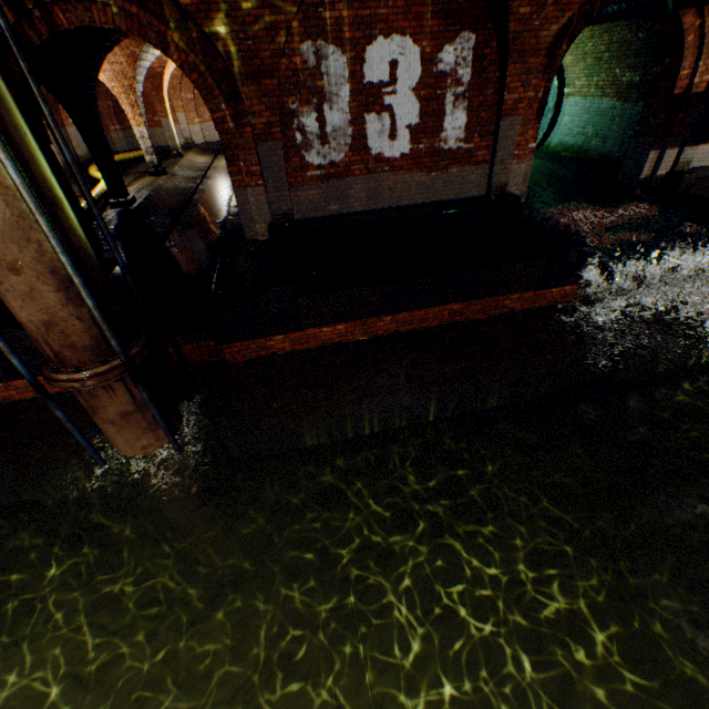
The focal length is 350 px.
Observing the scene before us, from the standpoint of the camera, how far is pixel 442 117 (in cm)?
730

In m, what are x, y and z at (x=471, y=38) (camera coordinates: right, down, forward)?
(2.18, -5.91, 6.62)

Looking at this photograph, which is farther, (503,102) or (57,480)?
(57,480)

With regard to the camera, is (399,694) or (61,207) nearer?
(61,207)

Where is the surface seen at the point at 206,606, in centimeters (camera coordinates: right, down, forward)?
(-302, 515, 724)

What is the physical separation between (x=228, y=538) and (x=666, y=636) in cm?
845

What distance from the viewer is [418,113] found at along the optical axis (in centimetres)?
717

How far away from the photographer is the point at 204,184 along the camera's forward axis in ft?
51.8

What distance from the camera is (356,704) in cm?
597

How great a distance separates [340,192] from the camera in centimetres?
775

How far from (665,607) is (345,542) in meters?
6.33

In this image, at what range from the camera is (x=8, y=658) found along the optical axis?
677 centimetres

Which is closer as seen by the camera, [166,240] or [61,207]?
[61,207]

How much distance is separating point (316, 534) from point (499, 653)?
4102 mm

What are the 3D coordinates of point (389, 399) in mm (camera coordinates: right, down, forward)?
(855, 1100, 8688)

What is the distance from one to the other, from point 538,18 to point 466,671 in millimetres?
11606

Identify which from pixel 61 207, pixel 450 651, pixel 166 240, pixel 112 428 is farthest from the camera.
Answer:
pixel 166 240

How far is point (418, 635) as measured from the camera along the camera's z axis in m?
6.77

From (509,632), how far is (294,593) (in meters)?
4.24

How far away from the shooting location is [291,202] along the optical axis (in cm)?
766

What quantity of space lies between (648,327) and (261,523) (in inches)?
426

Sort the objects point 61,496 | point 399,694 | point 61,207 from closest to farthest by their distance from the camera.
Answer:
1. point 61,207
2. point 399,694
3. point 61,496

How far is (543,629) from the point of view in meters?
6.73
